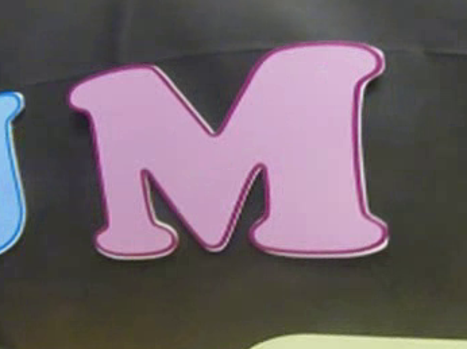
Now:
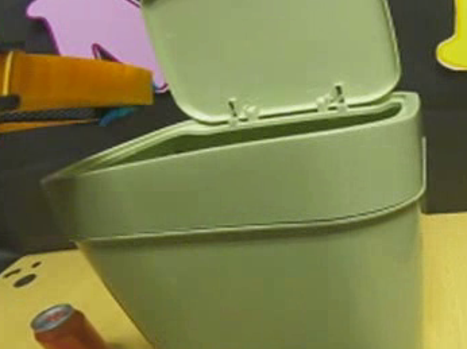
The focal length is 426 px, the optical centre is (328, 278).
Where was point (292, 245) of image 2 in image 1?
out of view
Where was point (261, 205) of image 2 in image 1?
out of view
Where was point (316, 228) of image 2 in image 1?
out of view
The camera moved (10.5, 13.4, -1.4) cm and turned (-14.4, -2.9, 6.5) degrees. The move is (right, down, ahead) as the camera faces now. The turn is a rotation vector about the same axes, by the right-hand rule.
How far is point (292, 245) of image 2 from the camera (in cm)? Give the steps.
In image 1: out of view, so can't triangulate
Depth ≈ 20.3 cm
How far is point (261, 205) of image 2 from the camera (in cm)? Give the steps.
In image 1: out of view, so can't triangulate
Depth ≈ 18.8 cm
